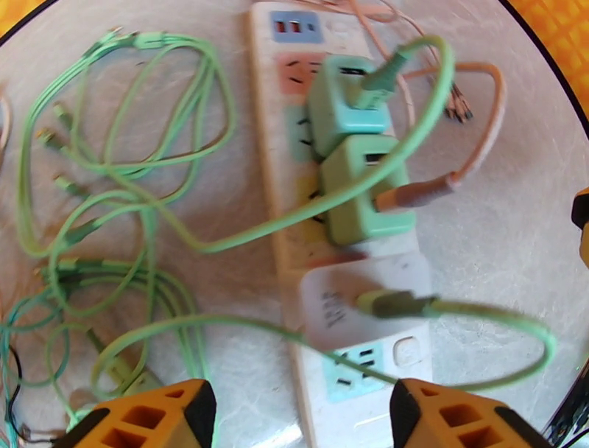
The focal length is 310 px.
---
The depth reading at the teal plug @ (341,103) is 11.8 cm.
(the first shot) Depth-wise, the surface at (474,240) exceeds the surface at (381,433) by 6.1 cm.
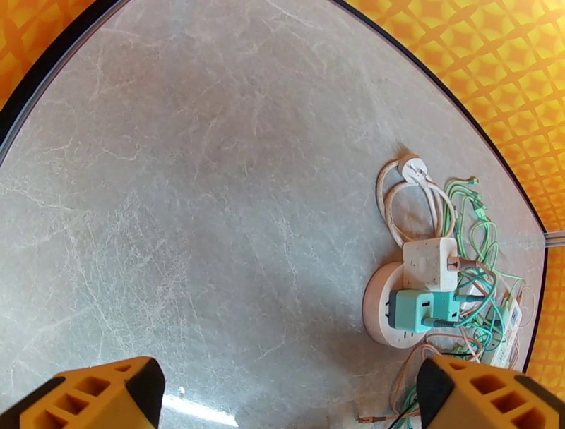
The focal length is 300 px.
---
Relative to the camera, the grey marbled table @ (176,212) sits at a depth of 24.8 cm.
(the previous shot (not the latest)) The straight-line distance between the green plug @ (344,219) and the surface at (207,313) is 9.6 cm.
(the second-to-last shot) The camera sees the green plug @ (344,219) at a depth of 12.6 cm.
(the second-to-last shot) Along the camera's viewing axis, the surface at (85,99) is 16.9 cm out.
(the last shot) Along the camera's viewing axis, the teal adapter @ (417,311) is 25.7 cm out.
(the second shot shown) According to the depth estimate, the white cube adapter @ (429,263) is 26.8 cm from the camera.
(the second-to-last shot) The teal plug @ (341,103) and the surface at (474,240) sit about 15.7 cm from each other.
